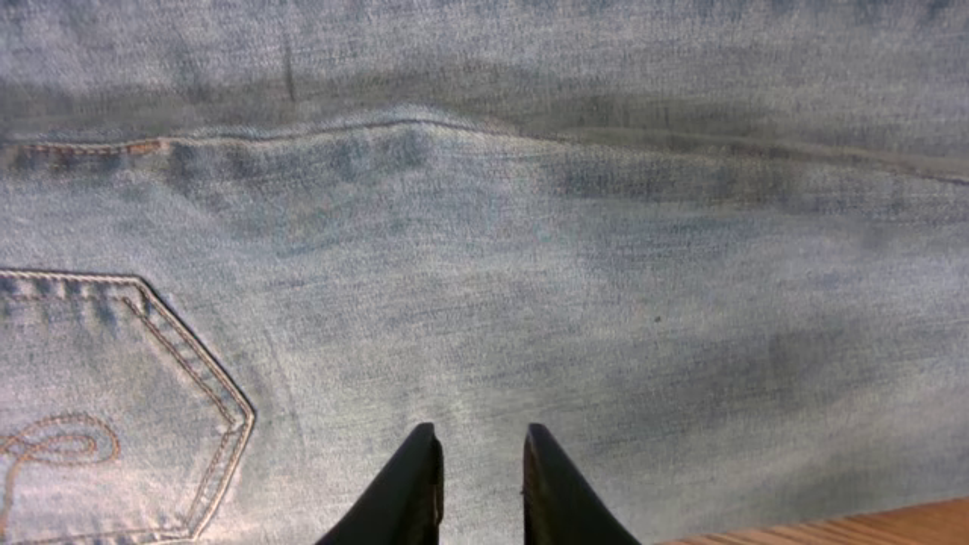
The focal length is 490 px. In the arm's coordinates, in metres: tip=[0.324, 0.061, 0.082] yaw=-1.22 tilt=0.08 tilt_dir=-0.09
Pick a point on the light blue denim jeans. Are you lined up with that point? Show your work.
Light blue denim jeans: at (482, 217)
Where the gripper would land: (474, 272)
Error right in the picture ≈ 0.003 m
Error up in the picture ≈ 0.021 m
Picture right, in the arm's axes = (cos(yaw), sin(yaw)) = (cos(-1.22), sin(-1.22)) = (0.344, -0.939)
Picture up, in the arm's axes = (-sin(yaw), cos(yaw)) = (0.939, 0.344)
Move = error right × picture right + error up × picture up = 0.003 × (0.344, -0.939) + 0.021 × (0.939, 0.344) = (0.021, 0.004) m
New position = tip + move = (0.324, 0.061) + (0.021, 0.004) = (0.345, 0.065) m
Distance to move = √(0.021² + 0.004²) = 0.021 m
Lined up (within 0.02 m)? 0.021 ≥ 0.02, so no
